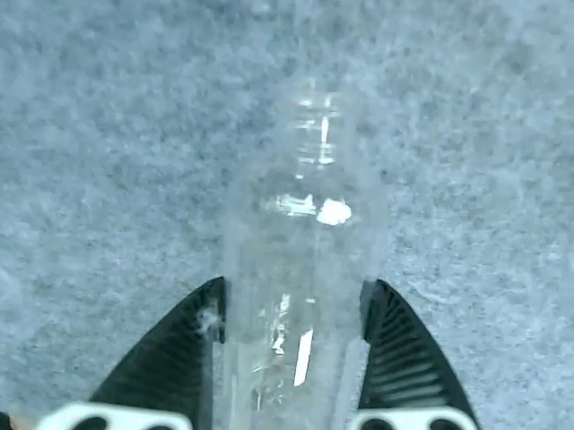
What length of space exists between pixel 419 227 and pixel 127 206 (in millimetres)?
93

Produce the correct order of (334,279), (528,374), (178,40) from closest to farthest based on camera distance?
(178,40) < (334,279) < (528,374)

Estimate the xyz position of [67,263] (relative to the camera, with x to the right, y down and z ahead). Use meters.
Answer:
(-0.077, 0.016, 0.137)

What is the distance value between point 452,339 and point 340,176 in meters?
0.077

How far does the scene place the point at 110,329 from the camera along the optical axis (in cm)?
14.8

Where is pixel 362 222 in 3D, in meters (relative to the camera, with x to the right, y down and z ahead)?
(0.020, 0.002, 0.123)

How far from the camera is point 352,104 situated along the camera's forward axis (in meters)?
0.115

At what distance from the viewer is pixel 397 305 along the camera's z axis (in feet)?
0.357

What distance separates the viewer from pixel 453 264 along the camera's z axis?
13.5 centimetres

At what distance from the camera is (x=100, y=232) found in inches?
5.20

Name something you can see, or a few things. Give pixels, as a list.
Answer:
- clear bottle (300, 242)

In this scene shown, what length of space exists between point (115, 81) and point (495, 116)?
0.353 ft

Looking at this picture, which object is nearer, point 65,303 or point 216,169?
point 216,169

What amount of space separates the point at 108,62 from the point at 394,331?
104 mm

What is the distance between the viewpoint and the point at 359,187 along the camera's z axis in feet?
0.392

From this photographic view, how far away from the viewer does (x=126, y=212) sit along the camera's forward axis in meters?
0.129

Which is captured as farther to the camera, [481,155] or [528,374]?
[528,374]

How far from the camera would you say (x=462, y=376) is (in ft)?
0.503
